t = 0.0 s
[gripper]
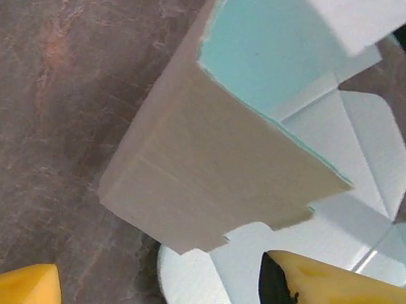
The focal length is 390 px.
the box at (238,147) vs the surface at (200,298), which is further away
The surface at (200,298)
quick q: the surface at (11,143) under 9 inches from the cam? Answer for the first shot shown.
Yes
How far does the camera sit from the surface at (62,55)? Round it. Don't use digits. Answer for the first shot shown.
Six inches
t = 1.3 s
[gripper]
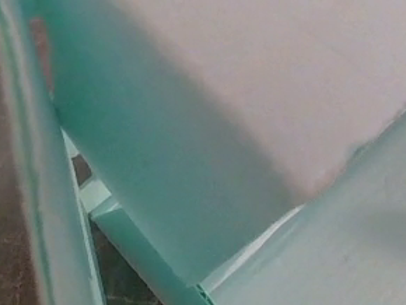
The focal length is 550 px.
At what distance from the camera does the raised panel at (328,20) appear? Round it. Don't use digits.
Two inches
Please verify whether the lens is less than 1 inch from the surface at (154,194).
No
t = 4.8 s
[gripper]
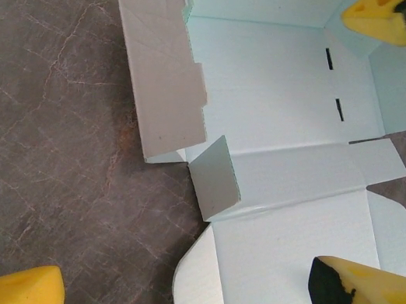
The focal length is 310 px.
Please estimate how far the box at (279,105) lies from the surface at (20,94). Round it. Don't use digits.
Seven inches
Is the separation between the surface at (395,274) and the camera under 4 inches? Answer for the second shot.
No
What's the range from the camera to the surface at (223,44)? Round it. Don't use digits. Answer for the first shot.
Four inches
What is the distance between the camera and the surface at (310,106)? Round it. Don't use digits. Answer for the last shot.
Ten inches
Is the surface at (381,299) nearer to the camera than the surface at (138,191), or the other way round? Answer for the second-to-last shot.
The surface at (138,191)
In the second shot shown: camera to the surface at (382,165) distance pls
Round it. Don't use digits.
Seven inches
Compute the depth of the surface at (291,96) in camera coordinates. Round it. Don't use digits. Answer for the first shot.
Four inches
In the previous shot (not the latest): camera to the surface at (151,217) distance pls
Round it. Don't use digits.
Three inches
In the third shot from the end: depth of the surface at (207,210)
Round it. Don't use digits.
Five inches
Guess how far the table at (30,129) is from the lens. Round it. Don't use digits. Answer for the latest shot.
Six inches
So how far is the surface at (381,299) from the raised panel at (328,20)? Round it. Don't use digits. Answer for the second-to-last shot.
Five inches
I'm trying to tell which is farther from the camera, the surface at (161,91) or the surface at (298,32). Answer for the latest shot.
The surface at (298,32)
